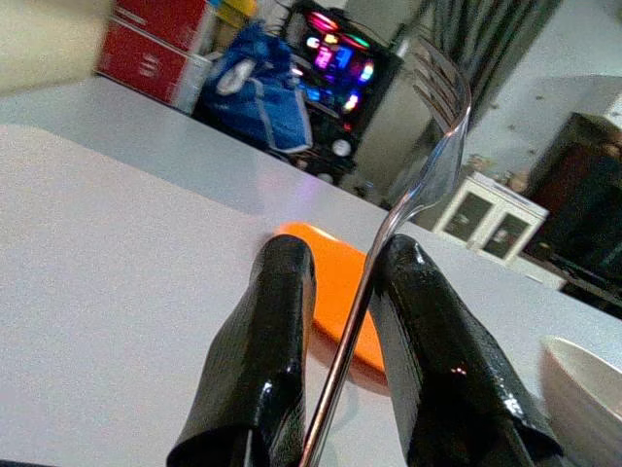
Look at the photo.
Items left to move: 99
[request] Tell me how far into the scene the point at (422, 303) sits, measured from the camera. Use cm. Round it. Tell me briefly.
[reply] Approximately 7 centimetres.
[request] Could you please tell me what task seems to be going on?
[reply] The gripper seems to be picking up or moving a piece of cutlery.
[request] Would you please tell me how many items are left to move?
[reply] 99 items
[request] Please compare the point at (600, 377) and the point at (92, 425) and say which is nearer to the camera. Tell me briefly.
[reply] I'd say the point at (92, 425).
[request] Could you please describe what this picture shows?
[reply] A gripper with two black fingers is at a metal fork above a pale table, with an orange object and part of a white dish nearby and a cluttered room in the background.
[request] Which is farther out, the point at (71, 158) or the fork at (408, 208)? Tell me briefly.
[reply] Looks like the point at (71, 158).
